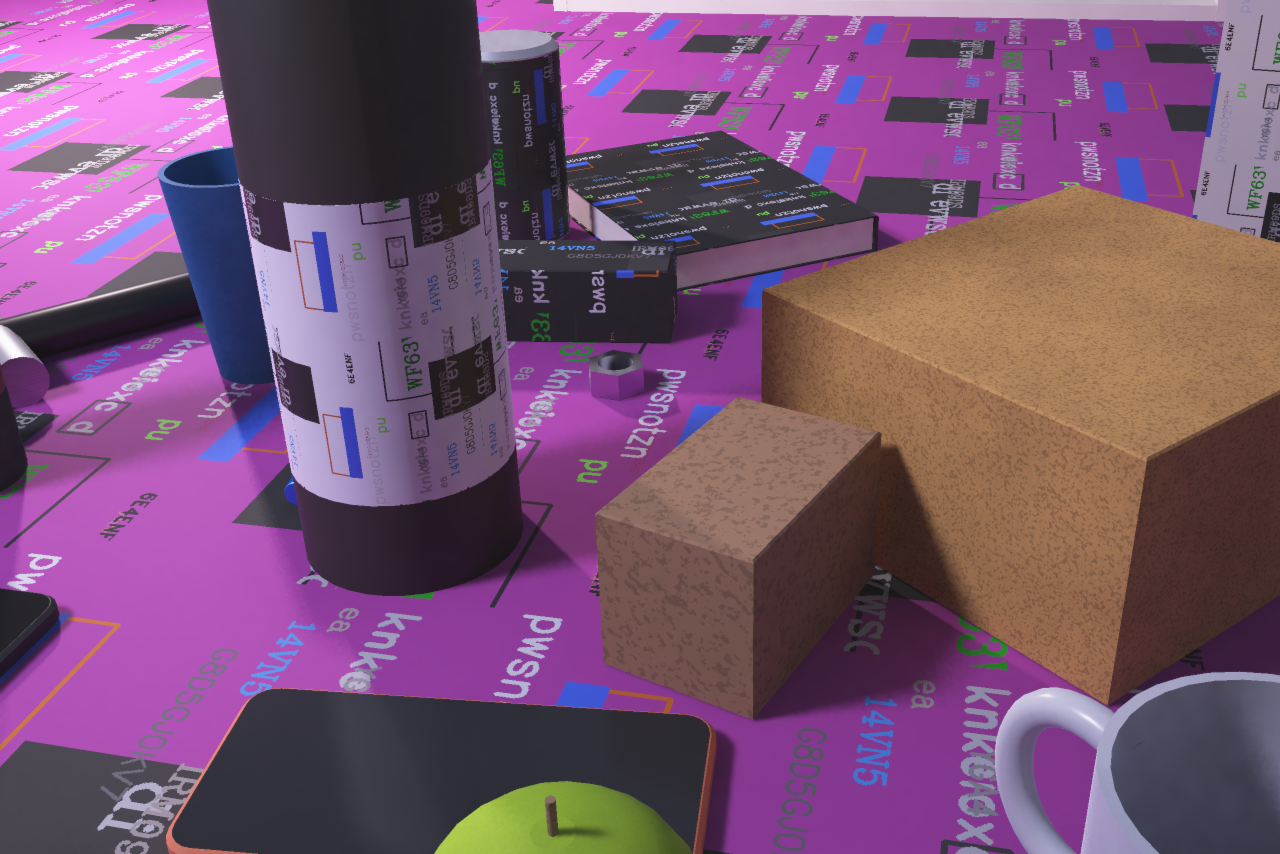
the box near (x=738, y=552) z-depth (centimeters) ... 42.3
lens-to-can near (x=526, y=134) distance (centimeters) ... 79.8
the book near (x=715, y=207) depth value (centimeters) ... 82.8
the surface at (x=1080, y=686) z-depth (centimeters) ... 45.5
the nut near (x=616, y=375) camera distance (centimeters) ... 64.9
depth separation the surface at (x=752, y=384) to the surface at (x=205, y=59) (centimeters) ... 66.4
